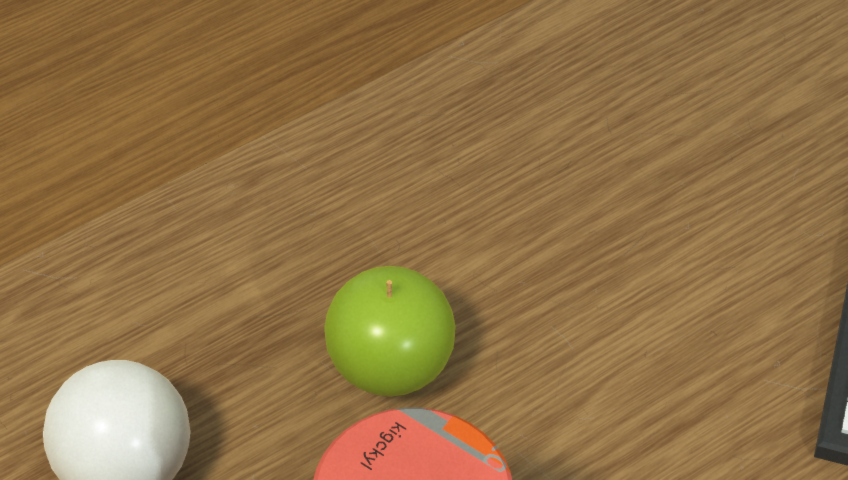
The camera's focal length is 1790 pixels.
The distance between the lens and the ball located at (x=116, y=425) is 31 inches.
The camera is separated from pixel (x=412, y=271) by 34 inches.
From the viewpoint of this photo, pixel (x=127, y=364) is 32 inches away.
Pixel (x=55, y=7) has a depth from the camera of 82 inches.
